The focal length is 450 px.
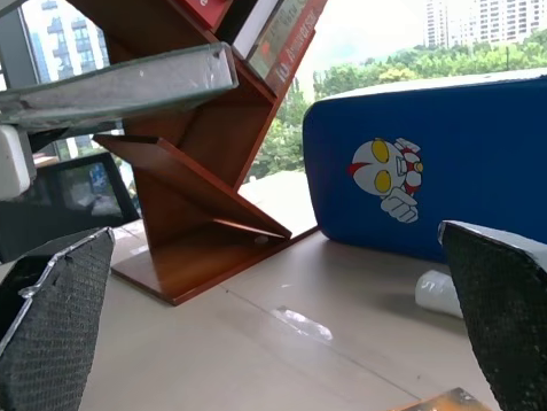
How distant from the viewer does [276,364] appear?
1.055 feet

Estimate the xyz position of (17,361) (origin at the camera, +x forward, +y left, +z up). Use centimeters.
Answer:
(5.9, 3.5, -2.1)

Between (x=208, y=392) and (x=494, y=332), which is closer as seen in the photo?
(x=494, y=332)

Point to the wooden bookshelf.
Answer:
(182, 201)

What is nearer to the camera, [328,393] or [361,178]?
[328,393]

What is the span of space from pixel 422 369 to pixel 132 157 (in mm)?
351

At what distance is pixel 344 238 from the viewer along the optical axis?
0.50 metres

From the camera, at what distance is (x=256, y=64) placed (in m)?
0.44

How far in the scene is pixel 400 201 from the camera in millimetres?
434

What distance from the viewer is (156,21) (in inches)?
16.02

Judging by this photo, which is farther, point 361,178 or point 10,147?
point 361,178

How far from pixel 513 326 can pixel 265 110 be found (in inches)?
16.44

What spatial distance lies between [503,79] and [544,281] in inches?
12.54

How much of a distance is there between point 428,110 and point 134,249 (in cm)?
39.9

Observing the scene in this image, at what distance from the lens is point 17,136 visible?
267 millimetres

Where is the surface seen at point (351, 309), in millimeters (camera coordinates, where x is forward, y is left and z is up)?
(380, -63, -84)

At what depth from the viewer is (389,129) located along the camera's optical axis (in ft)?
1.37

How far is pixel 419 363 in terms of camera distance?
30.2cm
